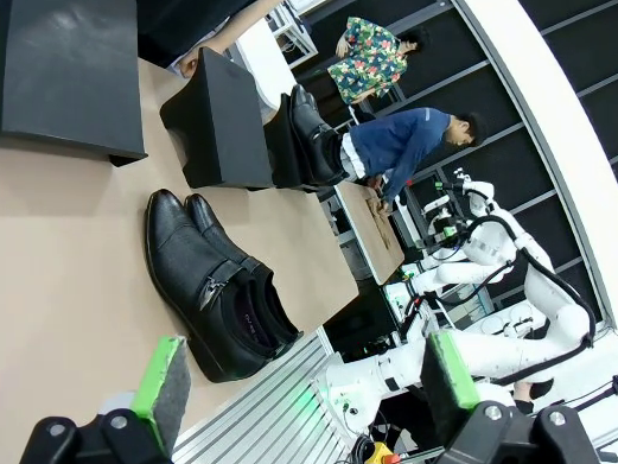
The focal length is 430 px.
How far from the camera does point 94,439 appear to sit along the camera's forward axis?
0.306ft

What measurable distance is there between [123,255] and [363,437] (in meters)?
0.93

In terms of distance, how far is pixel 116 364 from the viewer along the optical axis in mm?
404

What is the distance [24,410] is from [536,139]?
199.16 inches

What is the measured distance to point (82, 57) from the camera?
40.9 cm

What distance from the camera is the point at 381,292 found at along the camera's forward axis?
2.19 m

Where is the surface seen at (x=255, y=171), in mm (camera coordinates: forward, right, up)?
(794, -100, 113)

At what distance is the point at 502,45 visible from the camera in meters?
4.16

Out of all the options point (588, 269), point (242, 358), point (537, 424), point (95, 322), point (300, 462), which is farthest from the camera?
point (588, 269)

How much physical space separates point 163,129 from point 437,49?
473.4 cm

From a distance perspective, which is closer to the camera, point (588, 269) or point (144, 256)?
point (144, 256)

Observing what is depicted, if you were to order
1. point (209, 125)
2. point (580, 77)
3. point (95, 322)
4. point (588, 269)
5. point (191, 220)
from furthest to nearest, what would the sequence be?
1. point (588, 269)
2. point (580, 77)
3. point (209, 125)
4. point (191, 220)
5. point (95, 322)

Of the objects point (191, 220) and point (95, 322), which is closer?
point (95, 322)

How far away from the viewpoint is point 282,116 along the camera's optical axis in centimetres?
106.2

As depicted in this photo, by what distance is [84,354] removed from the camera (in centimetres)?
37.4

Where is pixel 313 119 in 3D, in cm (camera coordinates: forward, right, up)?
(108.5, 1.2, 29.0)

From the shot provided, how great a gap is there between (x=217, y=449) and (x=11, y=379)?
0.46 meters

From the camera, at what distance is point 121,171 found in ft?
1.79

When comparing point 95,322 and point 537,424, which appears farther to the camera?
point 95,322

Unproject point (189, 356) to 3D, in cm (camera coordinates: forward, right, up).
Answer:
(51.6, -15.2, -15.8)

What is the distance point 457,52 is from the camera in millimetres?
4539

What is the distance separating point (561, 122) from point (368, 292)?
343.3 cm

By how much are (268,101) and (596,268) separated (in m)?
4.48
